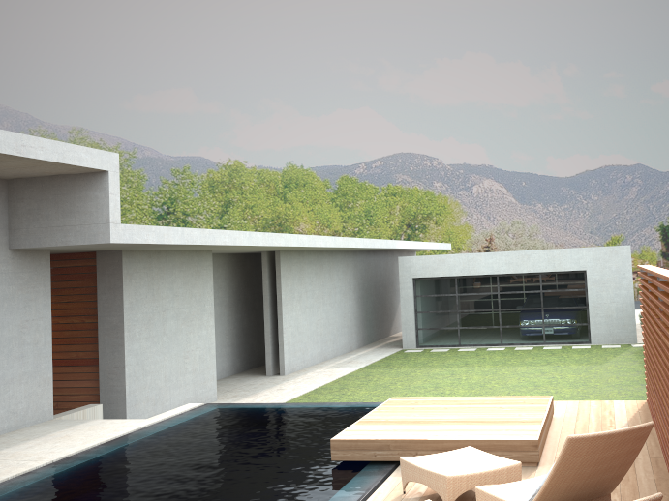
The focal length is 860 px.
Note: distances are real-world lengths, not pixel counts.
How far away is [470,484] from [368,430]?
88.2 inches

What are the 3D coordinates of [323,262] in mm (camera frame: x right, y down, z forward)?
(-286, 332, 23934)

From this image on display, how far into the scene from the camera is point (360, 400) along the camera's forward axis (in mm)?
16204

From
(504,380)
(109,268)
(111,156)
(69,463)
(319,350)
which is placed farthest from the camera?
(319,350)

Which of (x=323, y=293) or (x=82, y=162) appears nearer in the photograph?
(x=82, y=162)

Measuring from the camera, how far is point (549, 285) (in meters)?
24.8

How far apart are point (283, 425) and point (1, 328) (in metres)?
3.84

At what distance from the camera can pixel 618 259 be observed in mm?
24066

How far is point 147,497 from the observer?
25.3ft

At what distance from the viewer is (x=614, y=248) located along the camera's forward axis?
2410cm

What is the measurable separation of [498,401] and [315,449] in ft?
7.53

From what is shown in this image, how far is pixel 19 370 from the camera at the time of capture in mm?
11596

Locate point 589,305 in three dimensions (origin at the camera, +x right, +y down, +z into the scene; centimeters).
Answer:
(730, 157, 2432)

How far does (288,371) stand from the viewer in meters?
21.0

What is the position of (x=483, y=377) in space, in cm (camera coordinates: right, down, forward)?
(323, 275, 1854)

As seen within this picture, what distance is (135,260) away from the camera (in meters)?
14.4

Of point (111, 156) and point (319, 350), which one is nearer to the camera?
point (111, 156)

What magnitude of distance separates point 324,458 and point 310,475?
2.14 ft

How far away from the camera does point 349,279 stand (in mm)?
26278

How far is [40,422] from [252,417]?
294 cm

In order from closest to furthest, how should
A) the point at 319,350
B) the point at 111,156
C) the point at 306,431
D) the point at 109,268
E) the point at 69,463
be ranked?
the point at 69,463 → the point at 306,431 → the point at 111,156 → the point at 109,268 → the point at 319,350

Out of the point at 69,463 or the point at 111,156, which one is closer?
the point at 69,463

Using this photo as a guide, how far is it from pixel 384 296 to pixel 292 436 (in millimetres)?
20405
